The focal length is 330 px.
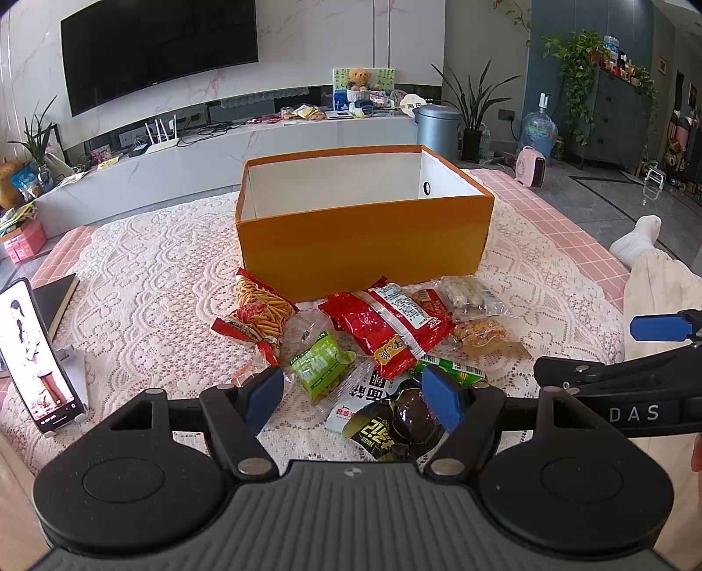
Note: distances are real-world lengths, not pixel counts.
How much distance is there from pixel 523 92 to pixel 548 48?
454mm

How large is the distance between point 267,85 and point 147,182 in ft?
2.86

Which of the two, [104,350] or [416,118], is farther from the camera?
[416,118]

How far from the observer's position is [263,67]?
1.49 metres

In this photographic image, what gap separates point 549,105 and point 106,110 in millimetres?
3143

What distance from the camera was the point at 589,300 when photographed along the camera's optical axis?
374 mm

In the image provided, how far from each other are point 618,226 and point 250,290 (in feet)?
6.63

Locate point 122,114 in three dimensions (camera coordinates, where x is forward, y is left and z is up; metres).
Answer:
(1.367, 1.364, 1.060)

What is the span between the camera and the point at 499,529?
0.04 meters

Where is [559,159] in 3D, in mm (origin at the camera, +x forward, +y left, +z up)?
(2233, -1776, 1149)

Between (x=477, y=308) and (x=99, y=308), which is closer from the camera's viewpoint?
(x=477, y=308)

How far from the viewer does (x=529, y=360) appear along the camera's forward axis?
0.999ft

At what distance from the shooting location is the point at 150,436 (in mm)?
62

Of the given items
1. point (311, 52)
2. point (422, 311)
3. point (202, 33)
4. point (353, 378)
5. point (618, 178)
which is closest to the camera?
point (353, 378)

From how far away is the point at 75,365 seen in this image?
287 mm

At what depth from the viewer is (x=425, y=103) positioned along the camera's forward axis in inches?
64.97

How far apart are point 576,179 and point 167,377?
8.638 feet

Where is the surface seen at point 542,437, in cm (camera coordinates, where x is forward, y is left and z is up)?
(6.3, -4.5, -3.4)

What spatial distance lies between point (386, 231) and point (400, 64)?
1914 mm

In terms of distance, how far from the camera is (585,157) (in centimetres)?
205.6

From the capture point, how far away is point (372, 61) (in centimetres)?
161.8

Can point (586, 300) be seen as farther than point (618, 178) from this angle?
No

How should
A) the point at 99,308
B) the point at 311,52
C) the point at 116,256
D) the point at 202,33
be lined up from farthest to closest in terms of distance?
the point at 311,52 → the point at 202,33 → the point at 116,256 → the point at 99,308
